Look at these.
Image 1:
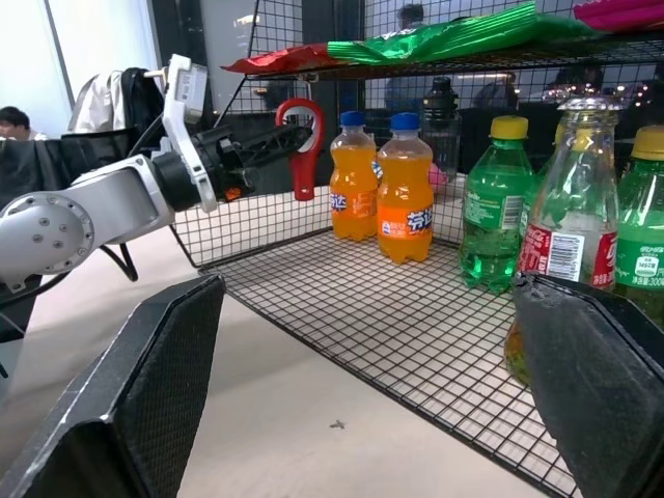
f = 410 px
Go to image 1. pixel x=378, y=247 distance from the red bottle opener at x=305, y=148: 18.0 cm
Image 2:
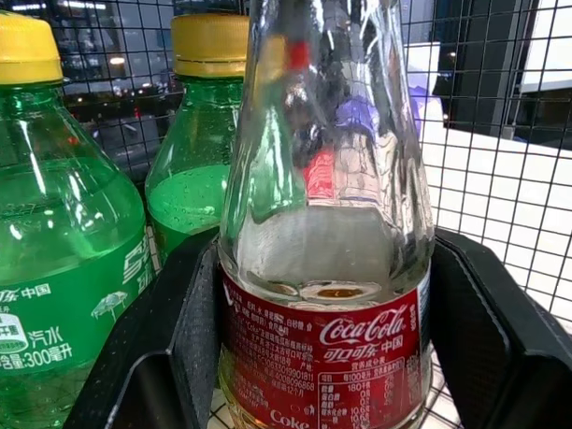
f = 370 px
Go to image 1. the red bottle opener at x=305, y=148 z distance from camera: 38.1 cm
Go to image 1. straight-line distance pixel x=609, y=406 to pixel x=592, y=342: 1.0 cm
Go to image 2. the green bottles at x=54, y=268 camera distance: 10.3 cm
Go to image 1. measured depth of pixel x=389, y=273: 44.3 cm
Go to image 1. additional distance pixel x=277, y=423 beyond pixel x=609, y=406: 18.6 cm
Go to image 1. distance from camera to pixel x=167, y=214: 31.7 cm
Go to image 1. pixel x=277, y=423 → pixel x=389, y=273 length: 22.9 cm
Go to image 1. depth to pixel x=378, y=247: 51.3 cm
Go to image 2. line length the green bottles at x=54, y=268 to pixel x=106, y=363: 5.6 cm
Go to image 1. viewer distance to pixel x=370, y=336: 33.3 cm
